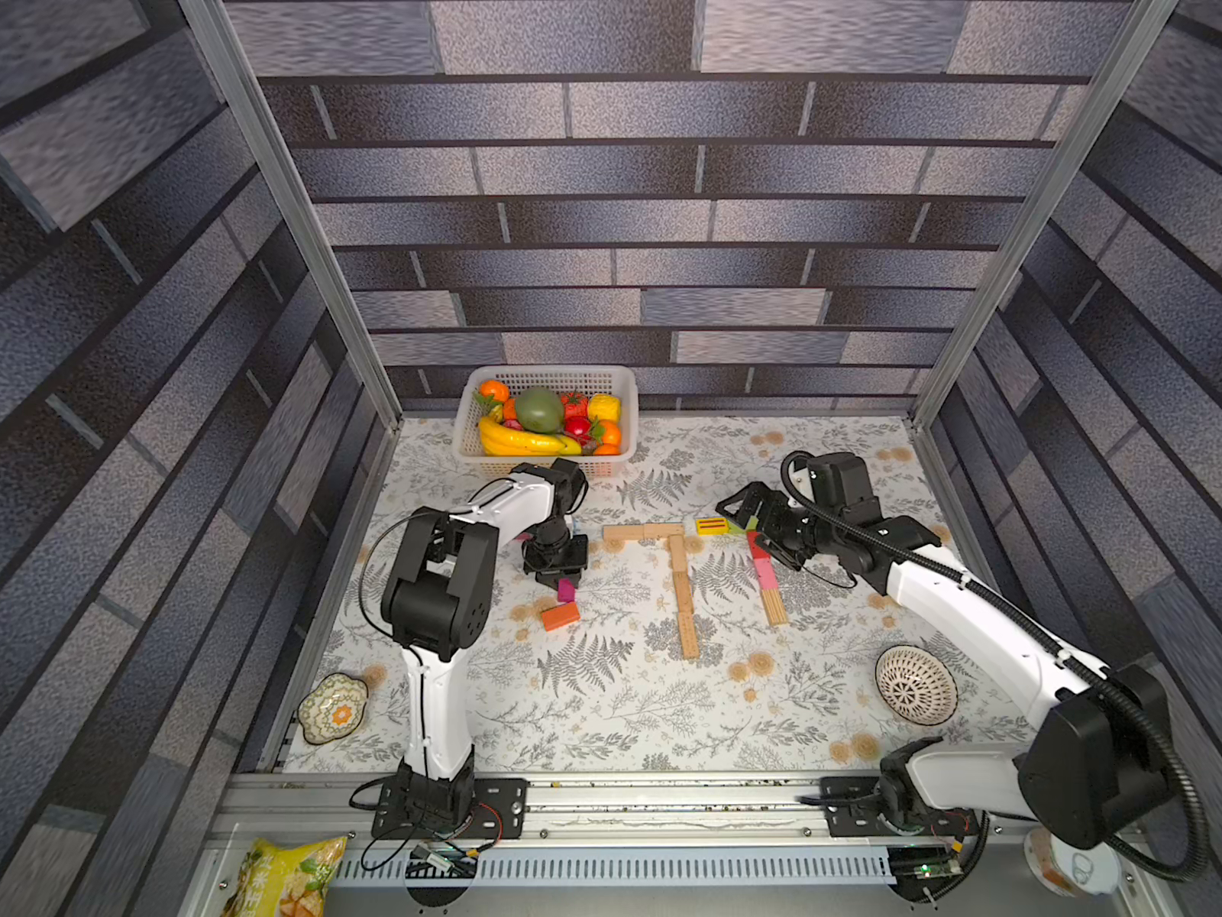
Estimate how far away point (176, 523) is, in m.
0.675
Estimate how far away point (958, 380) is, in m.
1.156
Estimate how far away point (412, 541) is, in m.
0.562
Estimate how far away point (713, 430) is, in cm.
121.2
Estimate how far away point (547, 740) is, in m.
0.817
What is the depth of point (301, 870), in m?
0.677
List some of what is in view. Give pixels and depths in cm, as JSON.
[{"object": "pink block", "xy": [764, 568], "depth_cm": 98.5}, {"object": "wood block near blue", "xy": [677, 545], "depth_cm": 101.7}, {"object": "orange toy fruit", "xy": [497, 389], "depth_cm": 115.0}, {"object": "yellow toy pepper", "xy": [607, 407], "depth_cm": 116.0}, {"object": "green toy mango", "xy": [540, 410], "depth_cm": 110.3}, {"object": "patterned ceramic bowl", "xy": [337, 705], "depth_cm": 83.8}]
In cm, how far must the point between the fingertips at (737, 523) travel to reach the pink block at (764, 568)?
19.6
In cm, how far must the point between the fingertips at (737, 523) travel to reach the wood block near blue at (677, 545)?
20.6
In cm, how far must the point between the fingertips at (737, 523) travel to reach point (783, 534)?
11.1
